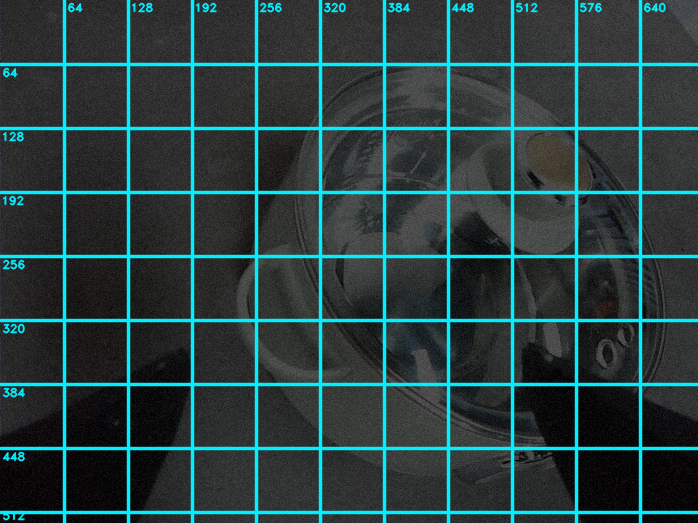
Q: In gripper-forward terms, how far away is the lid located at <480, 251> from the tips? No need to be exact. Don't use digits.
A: twenty-eight centimetres
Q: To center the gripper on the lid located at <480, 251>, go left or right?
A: right
